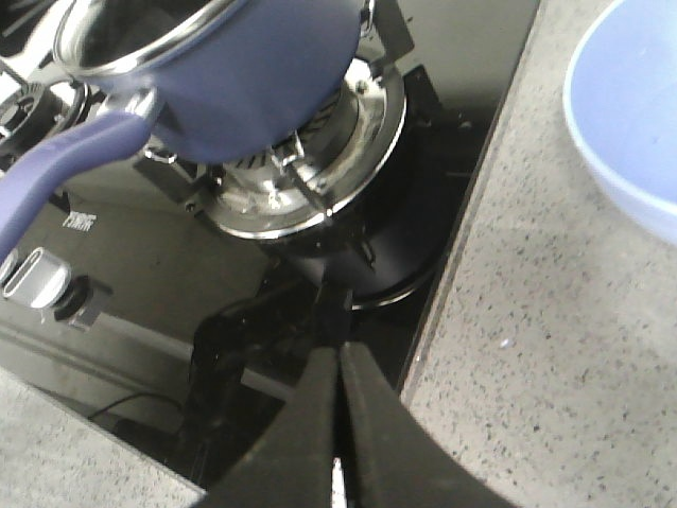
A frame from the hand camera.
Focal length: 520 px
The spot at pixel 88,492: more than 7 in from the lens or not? yes
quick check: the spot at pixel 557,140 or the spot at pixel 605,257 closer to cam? When the spot at pixel 557,140 and the spot at pixel 605,257 are compared by distance to the camera, the closer is the spot at pixel 605,257.
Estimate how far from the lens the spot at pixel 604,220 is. By my estimate, the spot at pixel 604,220 is 10.4 in from the camera.
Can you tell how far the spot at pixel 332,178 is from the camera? Along the camera's viewing axis, the spot at pixel 332,178 is 13.7 in out.
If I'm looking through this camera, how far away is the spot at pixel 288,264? The picture puts the spot at pixel 288,264 at a depth of 13.6 in.
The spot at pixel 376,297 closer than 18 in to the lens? yes
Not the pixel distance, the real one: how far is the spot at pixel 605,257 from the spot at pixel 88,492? The distance of the spot at pixel 605,257 from the spot at pixel 88,492 is about 12.8 in.
